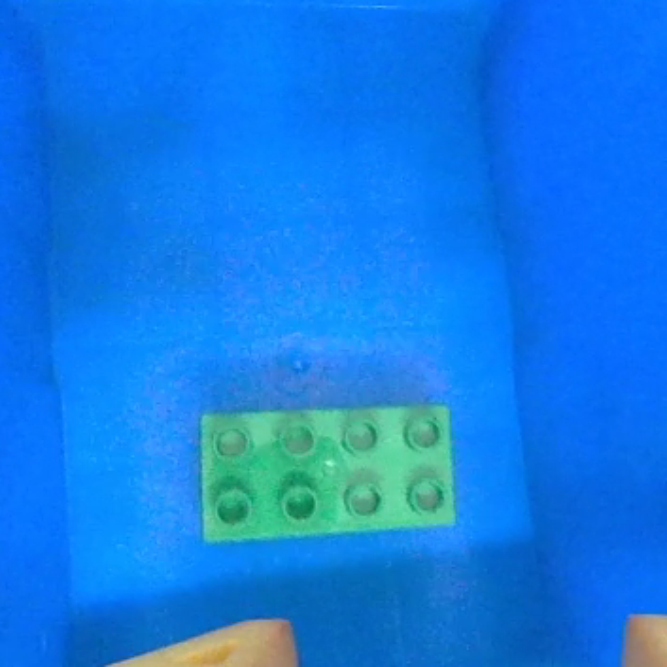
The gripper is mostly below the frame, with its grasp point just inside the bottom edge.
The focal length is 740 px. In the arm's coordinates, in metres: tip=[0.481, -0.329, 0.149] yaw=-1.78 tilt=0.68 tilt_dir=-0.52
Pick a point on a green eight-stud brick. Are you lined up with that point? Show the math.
Green eight-stud brick: at (327, 475)
Going straight down, the gripper lands at: (355, 588)
Gap right in the picture ≈ -0.010 m
Gap up in the picture ≈ 0.029 m
Picture right, in the arm's axes = (cos(yaw), sin(yaw)) = (cos(-1.78), sin(-1.78)) = (-0.208, -0.978)
Picture up, in the arm's axes = (-sin(yaw), cos(yaw)) = (0.978, -0.208)
Move = gap right · picture right + gap up · picture up = -0.010 · (-0.208, -0.978) + 0.029 · (0.978, -0.208) = (0.030, 0.004) m
New position = tip + move = (0.481, -0.329) + (0.030, 0.004) = (0.511, -0.325) m
Distance to move = √(0.030² + 0.004²) = 0.030 m
Lined up (within 0.02 m)? 0.030 ≥ 0.02, so no
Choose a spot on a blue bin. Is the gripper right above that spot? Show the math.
Blue bin: at (626, 305)
Going straight down, the gripper lands at: (355, 588)
Gap right in the picture ≈ 0.047 m
Gap up in the picture ≈ 0.062 m
Picture right, in the arm's axes = (cos(yaw), sin(yaw)) = (cos(-1.78), sin(-1.78)) = (-0.208, -0.978)
Picture up, in the arm's axes = (-sin(yaw), cos(yaw)) = (0.978, -0.208)
Move = gap right · picture right + gap up · picture up = 0.047 · (-0.208, -0.978) + 0.062 · (0.978, -0.208) = (0.051, -0.059) m
New position = tip + move = (0.481, -0.329) + (0.051, -0.059) = (0.532, -0.388) m
Distance to move = √(0.051² + (-0.059)²) = 0.078 m
Lined up (within 0.02 m)? 0.078 ≥ 0.02, so no
